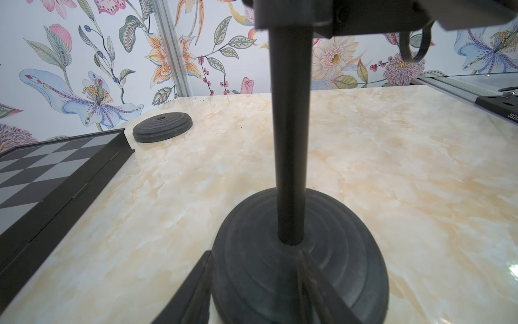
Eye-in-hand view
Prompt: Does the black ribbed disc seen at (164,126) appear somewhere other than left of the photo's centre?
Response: no

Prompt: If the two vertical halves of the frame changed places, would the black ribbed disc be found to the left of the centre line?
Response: no

